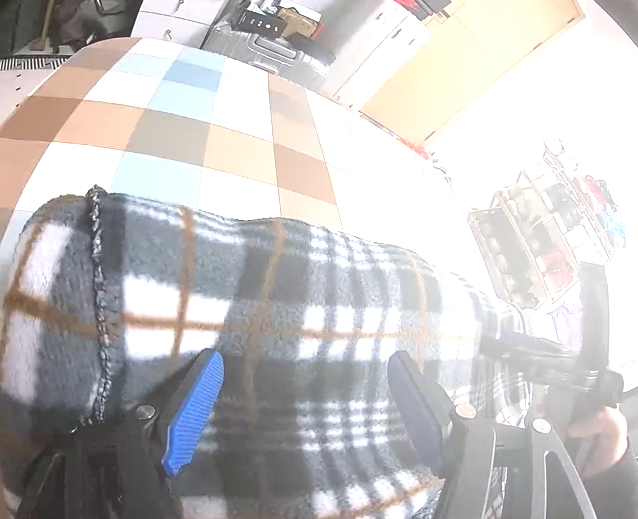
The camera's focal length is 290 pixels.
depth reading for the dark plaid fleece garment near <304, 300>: 11 cm
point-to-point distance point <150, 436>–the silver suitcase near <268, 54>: 102 cm
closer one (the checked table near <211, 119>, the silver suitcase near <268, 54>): the checked table
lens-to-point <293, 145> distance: 27 cm
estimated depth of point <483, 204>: 168 cm
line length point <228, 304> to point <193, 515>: 9 cm
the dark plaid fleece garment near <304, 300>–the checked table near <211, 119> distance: 20 cm
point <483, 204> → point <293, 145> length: 184 cm
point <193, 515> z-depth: 7 cm
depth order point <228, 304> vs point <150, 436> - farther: point <228, 304>
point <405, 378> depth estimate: 9 cm
